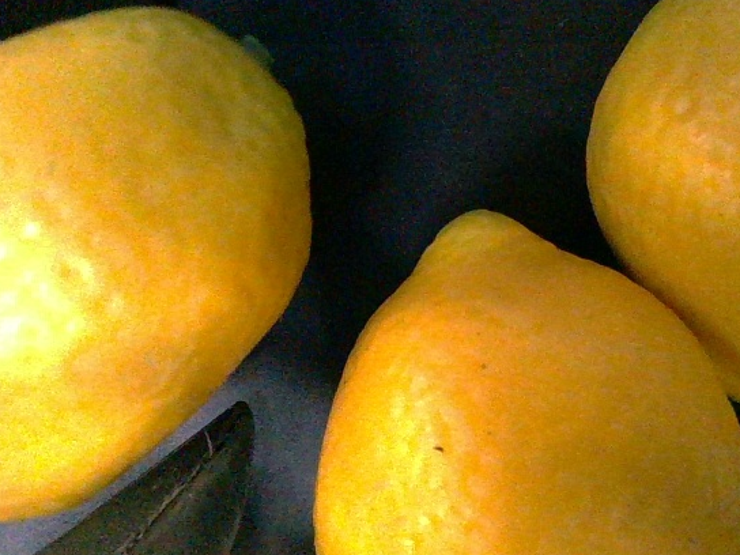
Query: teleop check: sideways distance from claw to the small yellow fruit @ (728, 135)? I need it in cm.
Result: 2.6 right
